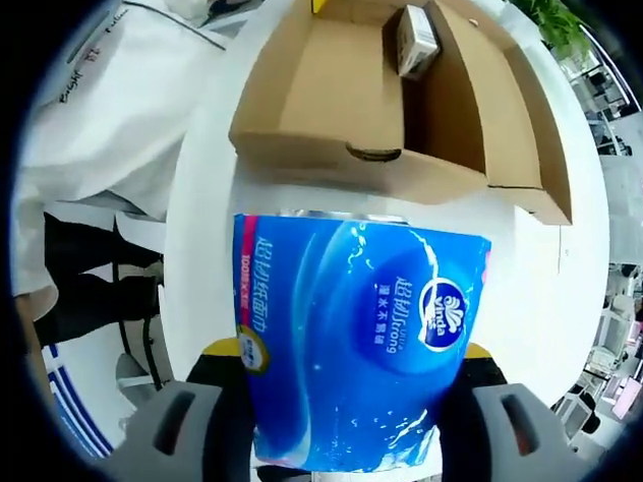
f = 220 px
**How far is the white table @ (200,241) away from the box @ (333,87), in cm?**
about 21.0 cm

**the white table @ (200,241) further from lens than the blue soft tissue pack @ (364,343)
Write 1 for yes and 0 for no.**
1

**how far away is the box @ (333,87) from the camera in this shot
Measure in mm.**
about 189 mm

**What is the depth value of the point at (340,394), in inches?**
about 2.2 in

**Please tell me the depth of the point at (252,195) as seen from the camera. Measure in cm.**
about 19.0 cm

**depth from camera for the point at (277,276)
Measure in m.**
about 0.060 m

